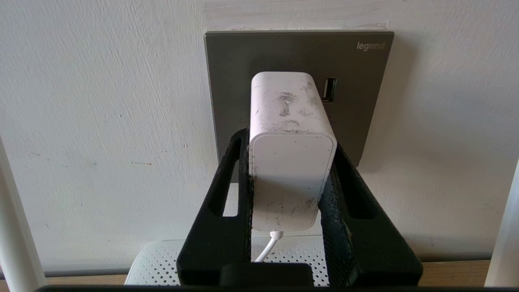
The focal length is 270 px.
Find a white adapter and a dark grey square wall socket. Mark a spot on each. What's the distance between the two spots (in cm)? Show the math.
White adapter: pixel (292, 142), depth ≈ 8.9 cm
Dark grey square wall socket: pixel (339, 56), depth ≈ 12.5 cm
Offset across the image ≈ 4.9 cm
Depth offset = 12.5 - 8.9 = 3.6 cm
Total distance = √(offset across the image² + depth offset²) = √(4.9² + 3.6²) = 6.1 cm
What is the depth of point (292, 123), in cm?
9.1
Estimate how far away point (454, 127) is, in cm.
16.2
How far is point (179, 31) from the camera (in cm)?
12.9
